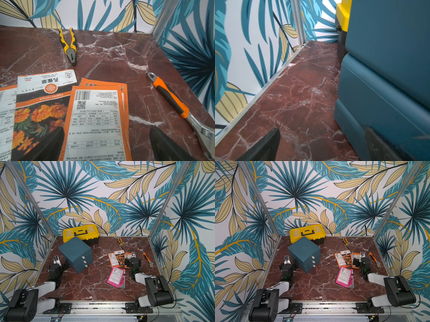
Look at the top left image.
Q1. Please tell me the depth of the orange-handled adjustable wrench at column 175, row 103 as seen from the camera.
A1. 8.2 in.

Q2. Based on this photo, what's the distance between the spot at pixel column 177, row 26 and the orange-handled adjustable wrench at column 175, row 103?
A2. 12.6 in.

Q3. Give the depth of the spot at pixel column 177, row 26 relative to the camera.
A3. 14.3 in.

Q4. Depth to the spot at pixel column 179, row 155, please.
A4. 2.4 in.

